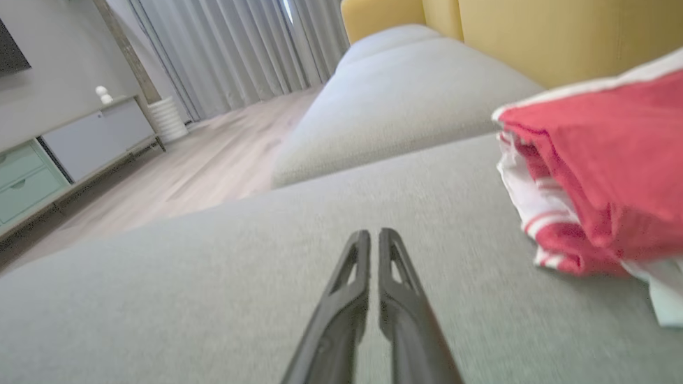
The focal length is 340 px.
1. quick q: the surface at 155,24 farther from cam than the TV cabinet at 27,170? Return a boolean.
true
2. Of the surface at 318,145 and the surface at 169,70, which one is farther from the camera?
the surface at 169,70
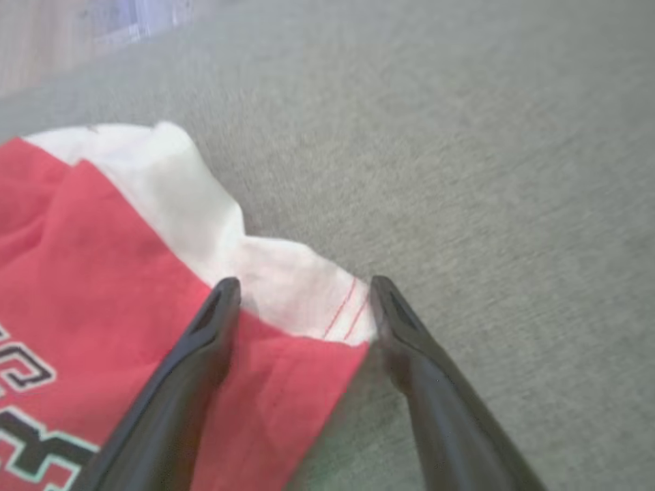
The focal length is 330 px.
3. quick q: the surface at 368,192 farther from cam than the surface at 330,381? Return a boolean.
true
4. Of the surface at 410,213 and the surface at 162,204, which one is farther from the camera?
the surface at 410,213
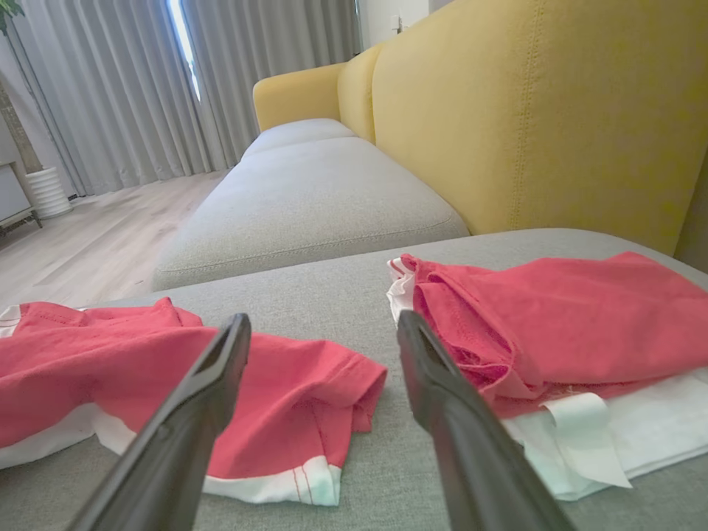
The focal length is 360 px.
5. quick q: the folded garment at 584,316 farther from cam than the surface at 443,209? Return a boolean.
false
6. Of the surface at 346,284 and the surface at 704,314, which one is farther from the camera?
the surface at 346,284
